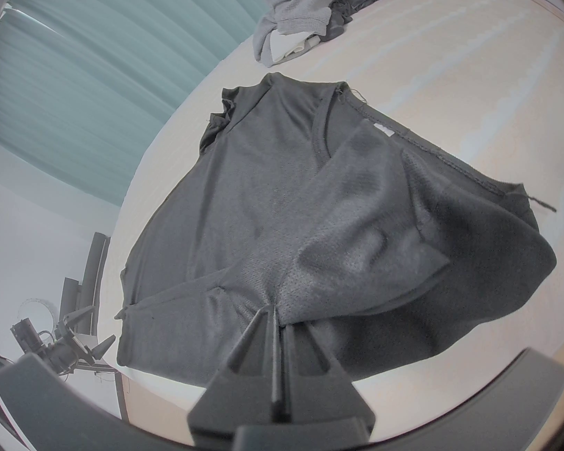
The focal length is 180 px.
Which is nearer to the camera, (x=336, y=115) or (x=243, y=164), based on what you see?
(x=336, y=115)

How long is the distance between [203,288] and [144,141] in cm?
196.2

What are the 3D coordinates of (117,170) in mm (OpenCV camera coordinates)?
(-1878, -599, 1517)

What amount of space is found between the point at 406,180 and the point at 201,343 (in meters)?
0.220

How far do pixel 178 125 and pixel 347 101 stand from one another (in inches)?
31.40

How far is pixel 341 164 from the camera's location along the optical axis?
114 mm

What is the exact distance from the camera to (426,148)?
3.88 inches

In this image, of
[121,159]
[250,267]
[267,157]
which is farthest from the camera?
[121,159]

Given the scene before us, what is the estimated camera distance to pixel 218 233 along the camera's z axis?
7.73 inches

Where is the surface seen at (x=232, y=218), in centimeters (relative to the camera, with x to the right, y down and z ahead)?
(-5.3, -0.7, 19.0)

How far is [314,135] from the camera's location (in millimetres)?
157

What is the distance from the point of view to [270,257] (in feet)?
0.372

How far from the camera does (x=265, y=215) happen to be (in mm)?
163

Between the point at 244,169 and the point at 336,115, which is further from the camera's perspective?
the point at 244,169

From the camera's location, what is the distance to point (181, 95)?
1.141m

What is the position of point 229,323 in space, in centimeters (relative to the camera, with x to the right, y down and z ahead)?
(-4.4, 8.4, 14.1)

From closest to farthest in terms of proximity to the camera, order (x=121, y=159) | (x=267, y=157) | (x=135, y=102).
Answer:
(x=267, y=157) → (x=135, y=102) → (x=121, y=159)

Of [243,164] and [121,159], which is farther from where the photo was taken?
[121,159]

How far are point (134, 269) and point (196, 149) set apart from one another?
0.322 meters

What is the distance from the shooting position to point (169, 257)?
24.8 centimetres

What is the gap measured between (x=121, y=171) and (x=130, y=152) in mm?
332

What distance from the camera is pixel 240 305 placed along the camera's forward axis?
13.2 cm

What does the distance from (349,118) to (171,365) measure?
33.8 centimetres
